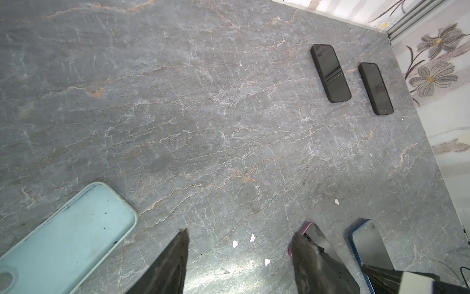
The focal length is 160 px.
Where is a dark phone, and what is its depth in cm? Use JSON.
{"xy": [377, 93], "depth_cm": 45.6}
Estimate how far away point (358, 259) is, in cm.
30.9
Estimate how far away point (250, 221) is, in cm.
26.4
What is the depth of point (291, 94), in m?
0.36
